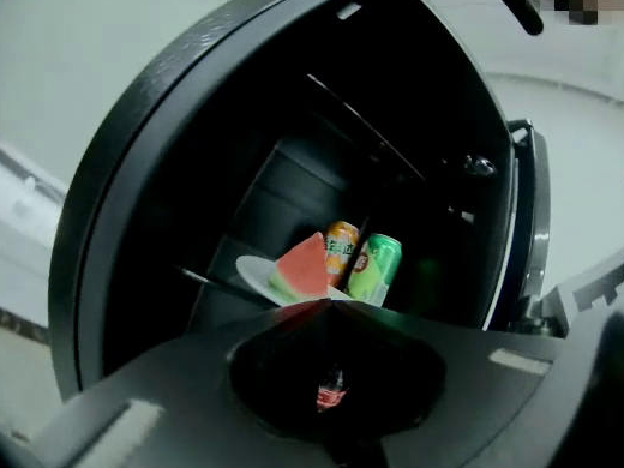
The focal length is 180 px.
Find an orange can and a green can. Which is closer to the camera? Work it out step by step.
Orange can: pixel (341, 238), depth ≈ 30.0 cm
Green can: pixel (371, 279), depth ≈ 24.9 cm
Depths: 24.9 < 30.0
Closer: green can
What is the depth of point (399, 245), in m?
0.270
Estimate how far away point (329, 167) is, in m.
0.416
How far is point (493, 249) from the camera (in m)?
0.193
